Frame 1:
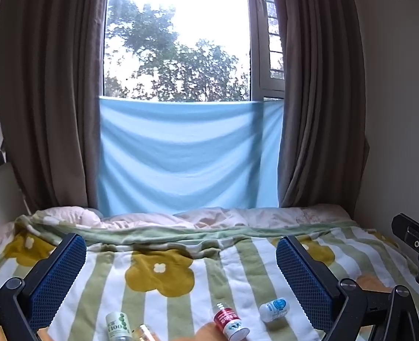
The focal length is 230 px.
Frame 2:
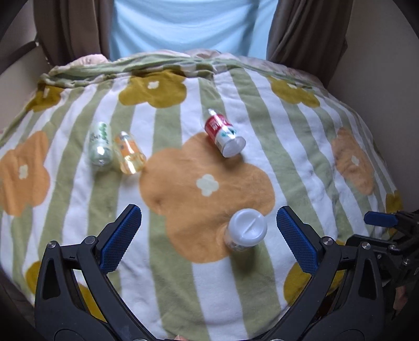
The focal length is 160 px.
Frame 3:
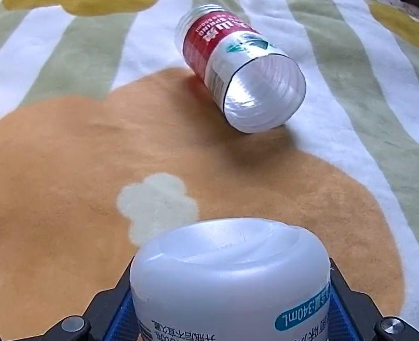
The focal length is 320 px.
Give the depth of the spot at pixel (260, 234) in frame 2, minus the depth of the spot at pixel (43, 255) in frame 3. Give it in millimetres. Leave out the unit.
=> 64
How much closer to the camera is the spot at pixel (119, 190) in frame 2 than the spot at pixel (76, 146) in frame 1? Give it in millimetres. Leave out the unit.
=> 663
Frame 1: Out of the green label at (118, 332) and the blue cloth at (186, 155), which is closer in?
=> green label
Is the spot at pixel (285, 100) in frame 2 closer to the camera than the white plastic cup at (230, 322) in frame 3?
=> No
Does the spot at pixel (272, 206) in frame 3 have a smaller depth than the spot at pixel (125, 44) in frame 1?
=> Yes
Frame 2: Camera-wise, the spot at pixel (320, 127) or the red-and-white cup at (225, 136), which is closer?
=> red-and-white cup at (225, 136)
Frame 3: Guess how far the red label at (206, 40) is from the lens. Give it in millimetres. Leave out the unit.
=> 238
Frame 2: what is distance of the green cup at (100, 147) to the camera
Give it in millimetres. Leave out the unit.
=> 315
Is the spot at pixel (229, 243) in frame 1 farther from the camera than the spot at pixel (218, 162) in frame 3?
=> Yes
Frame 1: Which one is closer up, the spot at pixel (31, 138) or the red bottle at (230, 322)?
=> red bottle at (230, 322)
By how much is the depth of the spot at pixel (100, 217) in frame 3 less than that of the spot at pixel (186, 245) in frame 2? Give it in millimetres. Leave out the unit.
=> 93
